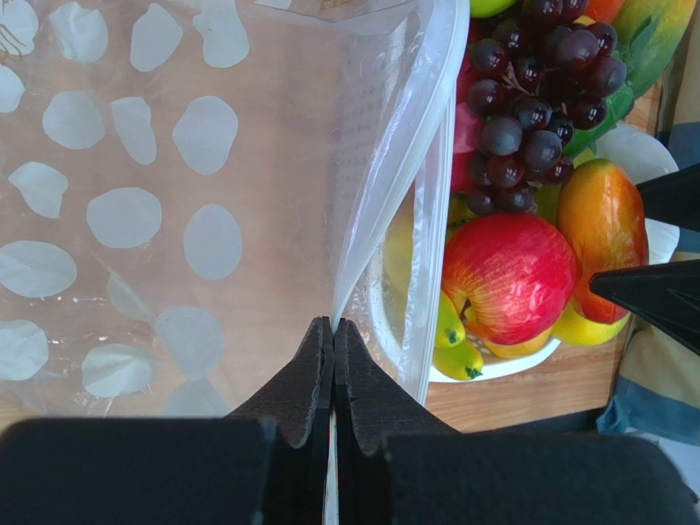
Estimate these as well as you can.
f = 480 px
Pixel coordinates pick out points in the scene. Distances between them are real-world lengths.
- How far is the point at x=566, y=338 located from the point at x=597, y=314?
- Roughly 0.075 meters in a straight line.
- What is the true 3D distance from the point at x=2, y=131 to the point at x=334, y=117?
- About 0.195 meters apart.
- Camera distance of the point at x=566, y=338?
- The depth is 0.376 meters.
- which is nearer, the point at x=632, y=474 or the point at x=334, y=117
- The point at x=632, y=474 is nearer.
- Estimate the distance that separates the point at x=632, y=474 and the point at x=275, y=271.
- About 0.303 meters apart.
